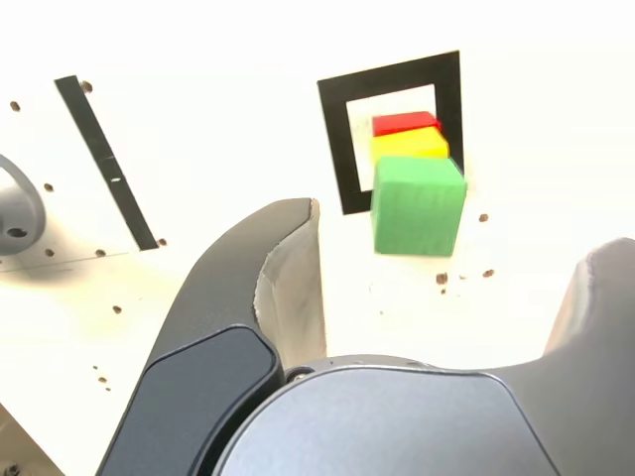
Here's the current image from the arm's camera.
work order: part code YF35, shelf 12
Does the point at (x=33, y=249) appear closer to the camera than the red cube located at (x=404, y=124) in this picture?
No
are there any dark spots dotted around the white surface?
yes, there are several dark spots scattered over it.
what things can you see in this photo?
there's a red block, a yellow block, a green block, a black square outline, a black strip, a round grey part at the left edge and a grey gripper.
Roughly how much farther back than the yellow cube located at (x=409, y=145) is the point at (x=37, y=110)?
7.6 cm
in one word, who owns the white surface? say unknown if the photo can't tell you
unknown
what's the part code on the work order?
the part code is YF35.
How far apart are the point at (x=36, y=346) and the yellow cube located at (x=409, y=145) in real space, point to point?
45.6 cm
